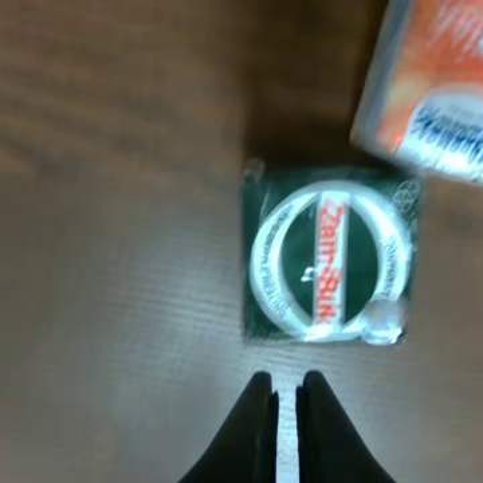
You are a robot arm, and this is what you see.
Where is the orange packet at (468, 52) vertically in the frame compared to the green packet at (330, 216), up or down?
up
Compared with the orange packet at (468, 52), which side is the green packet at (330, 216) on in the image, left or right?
left
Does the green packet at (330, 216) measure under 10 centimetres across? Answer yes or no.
yes
